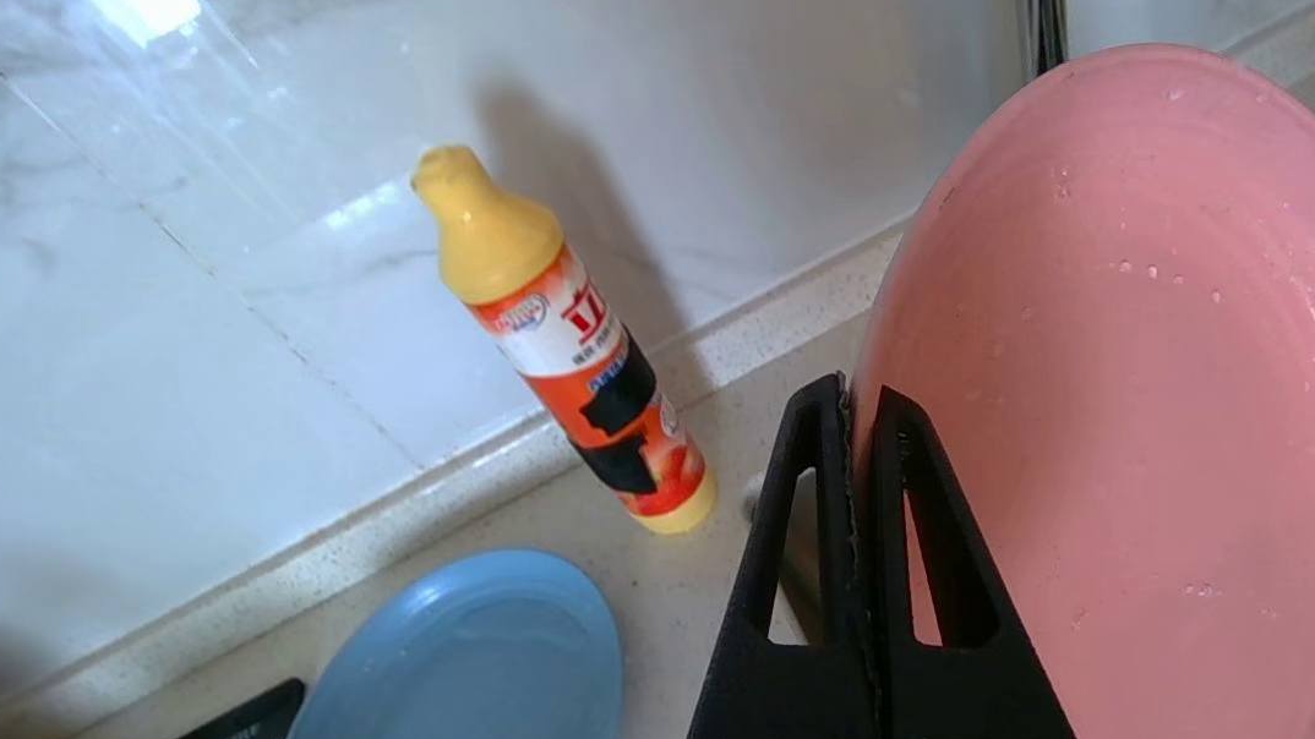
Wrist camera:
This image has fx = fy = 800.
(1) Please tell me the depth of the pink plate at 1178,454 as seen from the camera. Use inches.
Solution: 7.8
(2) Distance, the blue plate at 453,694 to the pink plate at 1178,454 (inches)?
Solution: 16.2
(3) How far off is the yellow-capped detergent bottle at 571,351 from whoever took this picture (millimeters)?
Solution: 402
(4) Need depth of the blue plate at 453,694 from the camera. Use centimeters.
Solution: 45.9
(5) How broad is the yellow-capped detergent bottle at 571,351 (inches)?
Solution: 2.3
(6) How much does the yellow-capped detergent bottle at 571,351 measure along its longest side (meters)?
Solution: 0.245
